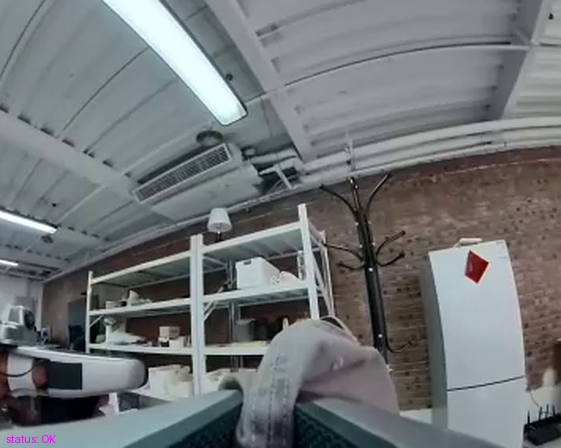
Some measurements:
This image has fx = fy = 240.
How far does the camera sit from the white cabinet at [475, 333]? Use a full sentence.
The distance between the camera and the white cabinet at [475, 333] comes out to 1.04 metres.
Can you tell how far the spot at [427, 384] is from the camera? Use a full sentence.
Along the camera's viewing axis, the spot at [427, 384] is 1.43 metres out.
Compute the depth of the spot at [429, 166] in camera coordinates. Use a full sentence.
The spot at [429, 166] is at a depth of 2.07 metres.
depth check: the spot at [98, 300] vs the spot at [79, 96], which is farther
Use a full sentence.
Between the spot at [98, 300] and the spot at [79, 96], the object deeper in the scene is the spot at [98, 300].
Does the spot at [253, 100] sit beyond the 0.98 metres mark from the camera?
yes
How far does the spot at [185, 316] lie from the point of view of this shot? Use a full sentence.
The z-distance from the camera to the spot at [185, 316] is 2.42 metres.
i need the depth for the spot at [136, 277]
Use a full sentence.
The distance from the camera to the spot at [136, 277] is 2.44 metres.
